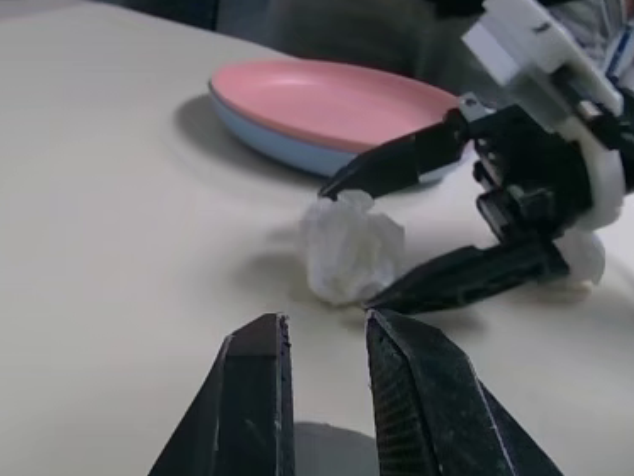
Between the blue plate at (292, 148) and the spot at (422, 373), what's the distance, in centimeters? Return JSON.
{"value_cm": 33.7}

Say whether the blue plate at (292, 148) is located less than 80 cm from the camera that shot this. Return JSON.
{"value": true}

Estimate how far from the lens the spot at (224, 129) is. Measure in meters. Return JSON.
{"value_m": 0.462}

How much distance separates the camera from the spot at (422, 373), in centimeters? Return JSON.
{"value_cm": 7.6}

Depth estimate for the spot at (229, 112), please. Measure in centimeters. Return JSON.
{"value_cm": 41.9}

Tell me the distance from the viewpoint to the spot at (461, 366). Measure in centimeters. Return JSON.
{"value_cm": 7.8}

